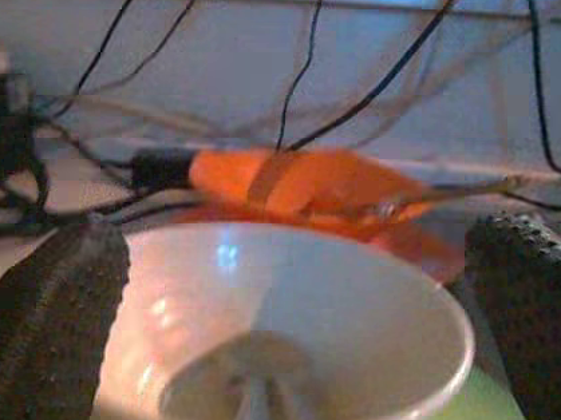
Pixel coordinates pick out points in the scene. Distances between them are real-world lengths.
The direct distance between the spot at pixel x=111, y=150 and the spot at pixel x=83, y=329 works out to 0.557m.
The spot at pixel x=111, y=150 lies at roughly 0.605m from the camera.
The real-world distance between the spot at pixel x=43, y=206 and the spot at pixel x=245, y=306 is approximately 0.255m.
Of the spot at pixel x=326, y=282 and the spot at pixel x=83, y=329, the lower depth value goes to the spot at pixel x=83, y=329.
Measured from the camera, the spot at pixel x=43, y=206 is 0.444m away.
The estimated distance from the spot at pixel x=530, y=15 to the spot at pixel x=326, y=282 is 0.365m.
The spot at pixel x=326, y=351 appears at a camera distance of 0.256m.
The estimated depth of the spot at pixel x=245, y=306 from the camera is 0.272m.
